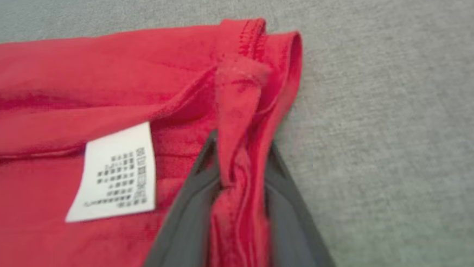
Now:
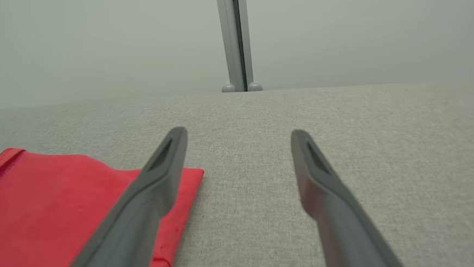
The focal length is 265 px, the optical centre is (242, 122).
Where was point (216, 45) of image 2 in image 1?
out of view
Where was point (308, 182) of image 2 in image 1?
on the gripper
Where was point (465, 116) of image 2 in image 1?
out of view
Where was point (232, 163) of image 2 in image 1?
[138, 5]
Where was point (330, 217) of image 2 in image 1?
on the gripper
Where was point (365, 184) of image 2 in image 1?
out of view
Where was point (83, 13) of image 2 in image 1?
out of view
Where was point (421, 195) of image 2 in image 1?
out of view
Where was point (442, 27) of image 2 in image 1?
out of view
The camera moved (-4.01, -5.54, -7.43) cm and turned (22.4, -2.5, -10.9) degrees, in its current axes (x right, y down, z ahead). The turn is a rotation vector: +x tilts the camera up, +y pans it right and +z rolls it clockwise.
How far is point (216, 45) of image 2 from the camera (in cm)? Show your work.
Match in image 1: out of view, so can't triangulate
Estimated depth ≈ 66.0 cm
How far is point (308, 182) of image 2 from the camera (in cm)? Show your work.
Match in image 1: it moves with the camera, so can't triangulate
Estimated depth ≈ 8.2 cm
